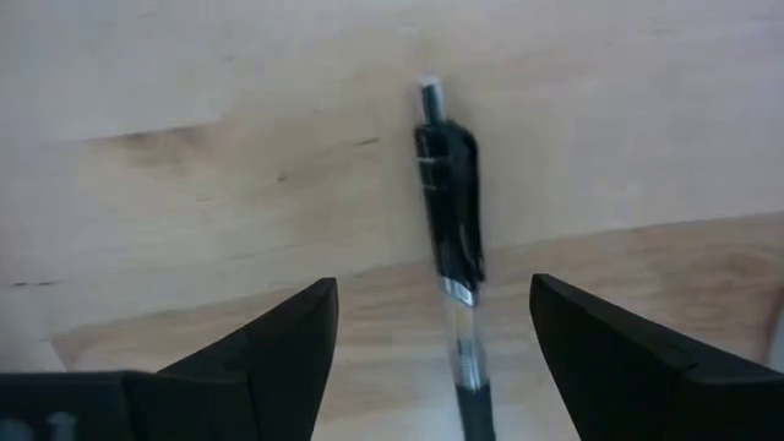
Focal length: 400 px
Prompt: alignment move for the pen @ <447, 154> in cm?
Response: Needs 0.4 cm to the right and 3.7 cm up to point at the pen @ <447, 154>.

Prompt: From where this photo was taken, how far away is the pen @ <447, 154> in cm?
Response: 10.5 cm, roughly.

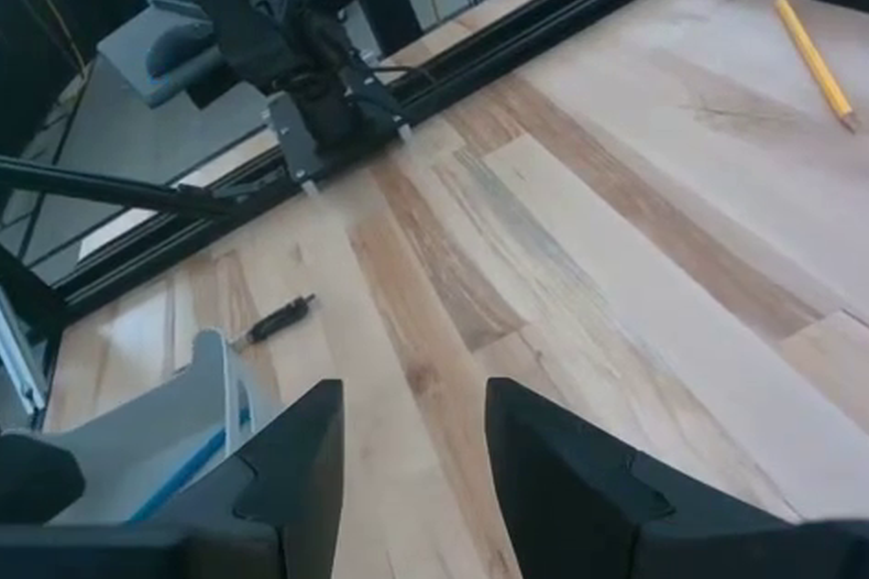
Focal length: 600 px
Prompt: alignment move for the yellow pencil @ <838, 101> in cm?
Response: Needs 29.1 cm to the right and 4.1 cm up to point at the yellow pencil @ <838, 101>.

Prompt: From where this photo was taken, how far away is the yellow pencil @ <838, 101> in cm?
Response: 37.0 cm, roughly.

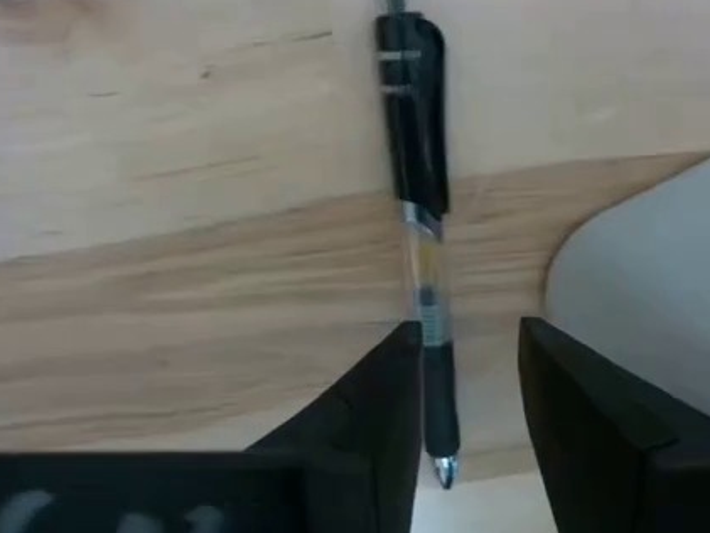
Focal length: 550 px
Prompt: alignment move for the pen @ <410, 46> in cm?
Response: Needs 1.2 cm to the left and 5.6 cm up to point at the pen @ <410, 46>.

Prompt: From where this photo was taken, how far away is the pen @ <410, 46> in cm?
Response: 12.5 cm, roughly.

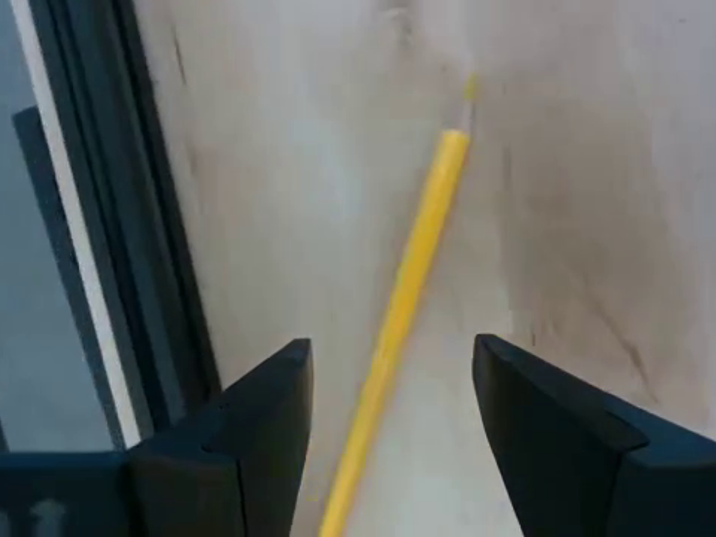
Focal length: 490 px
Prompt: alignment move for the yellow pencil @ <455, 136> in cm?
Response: Needs 1.8 cm to the right and 4.6 cm up to point at the yellow pencil @ <455, 136>.

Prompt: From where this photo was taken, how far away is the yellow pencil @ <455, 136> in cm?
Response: 12.4 cm, roughly.

